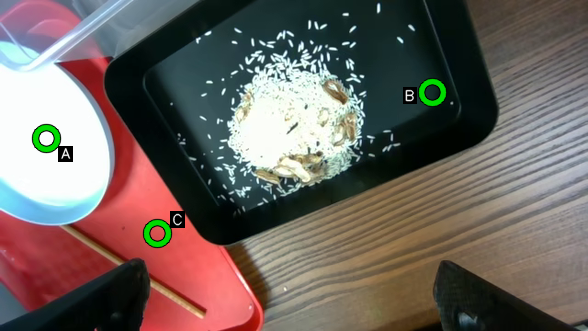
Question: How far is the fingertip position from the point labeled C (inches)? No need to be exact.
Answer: Around 11 in.

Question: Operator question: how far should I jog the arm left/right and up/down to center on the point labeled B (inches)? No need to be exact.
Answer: Right: 5 in, up: 1 in.

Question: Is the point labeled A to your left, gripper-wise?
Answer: Yes.

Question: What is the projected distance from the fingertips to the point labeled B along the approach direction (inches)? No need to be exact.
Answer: Around 7 in.

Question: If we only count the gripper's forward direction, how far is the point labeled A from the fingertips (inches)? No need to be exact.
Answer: Around 8 in.

